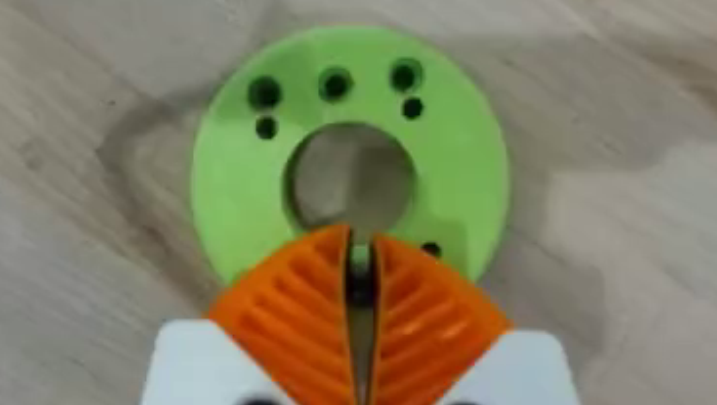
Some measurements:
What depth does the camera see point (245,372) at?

around 14.7 centimeters

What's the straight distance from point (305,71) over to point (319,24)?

around 2.5 centimeters

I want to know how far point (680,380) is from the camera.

around 21.3 centimeters

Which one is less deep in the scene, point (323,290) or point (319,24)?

point (323,290)

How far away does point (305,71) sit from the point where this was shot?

around 18.7 centimeters

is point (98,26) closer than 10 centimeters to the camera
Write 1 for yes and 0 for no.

0

